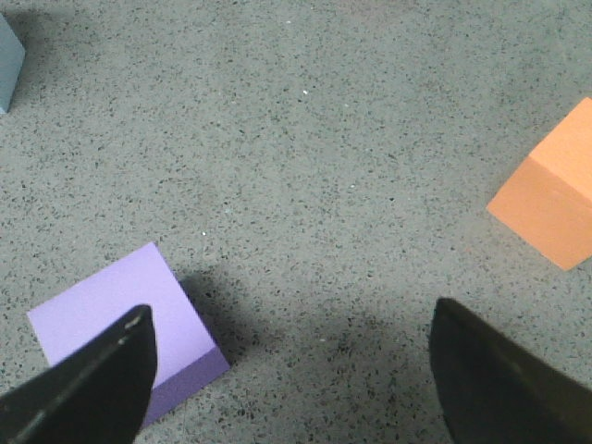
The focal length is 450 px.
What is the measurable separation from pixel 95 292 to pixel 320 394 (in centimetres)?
12.5

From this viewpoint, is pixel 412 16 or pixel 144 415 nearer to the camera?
pixel 144 415

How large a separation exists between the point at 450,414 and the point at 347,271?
0.558 ft

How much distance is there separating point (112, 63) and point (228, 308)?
21.1 cm

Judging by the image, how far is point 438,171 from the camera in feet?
1.01

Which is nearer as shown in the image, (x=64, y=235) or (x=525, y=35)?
(x=64, y=235)

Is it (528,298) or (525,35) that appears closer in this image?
(528,298)

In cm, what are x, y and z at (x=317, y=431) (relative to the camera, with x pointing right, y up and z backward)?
(1.3, -11.3, -23.6)

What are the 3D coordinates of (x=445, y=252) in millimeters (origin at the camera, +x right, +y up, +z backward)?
(94, -25, -282)

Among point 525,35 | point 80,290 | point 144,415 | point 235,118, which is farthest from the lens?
point 525,35

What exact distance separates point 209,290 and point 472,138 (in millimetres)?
207

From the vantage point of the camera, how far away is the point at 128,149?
1.020ft

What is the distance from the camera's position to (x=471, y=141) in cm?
32.0

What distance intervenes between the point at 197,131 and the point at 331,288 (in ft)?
0.47

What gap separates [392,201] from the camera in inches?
11.70

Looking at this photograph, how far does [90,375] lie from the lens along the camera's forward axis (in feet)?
0.27

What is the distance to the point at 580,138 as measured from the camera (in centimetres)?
24.5

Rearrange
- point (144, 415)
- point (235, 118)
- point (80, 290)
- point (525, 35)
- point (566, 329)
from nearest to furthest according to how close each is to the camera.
point (144, 415) < point (80, 290) < point (566, 329) < point (235, 118) < point (525, 35)

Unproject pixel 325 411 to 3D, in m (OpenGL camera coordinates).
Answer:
(0.017, -0.105, -0.240)

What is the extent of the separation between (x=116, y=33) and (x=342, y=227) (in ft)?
0.78

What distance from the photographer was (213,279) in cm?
27.0

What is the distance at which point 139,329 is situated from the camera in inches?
4.01

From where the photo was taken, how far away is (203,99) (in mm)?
332
